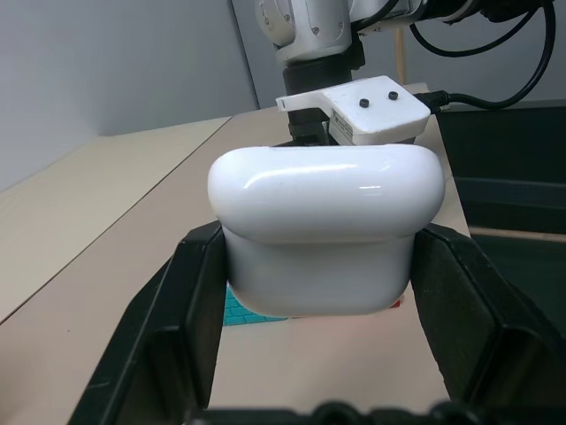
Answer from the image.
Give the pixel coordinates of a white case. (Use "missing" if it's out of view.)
(325, 221)

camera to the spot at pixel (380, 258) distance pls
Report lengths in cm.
roughly 8.6 cm

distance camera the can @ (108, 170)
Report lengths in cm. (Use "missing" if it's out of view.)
missing

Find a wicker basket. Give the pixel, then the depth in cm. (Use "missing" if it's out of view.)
missing

